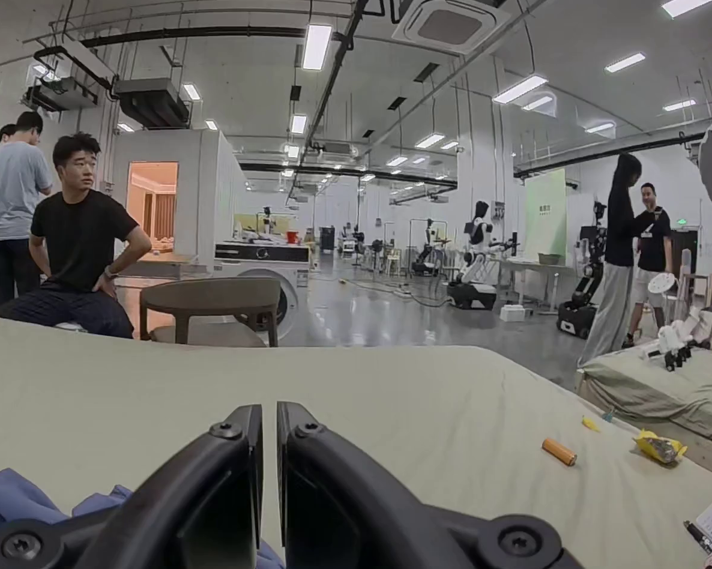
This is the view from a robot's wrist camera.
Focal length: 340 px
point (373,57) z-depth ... 6.69 m
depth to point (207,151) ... 6.09 m
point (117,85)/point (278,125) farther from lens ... point (278,125)
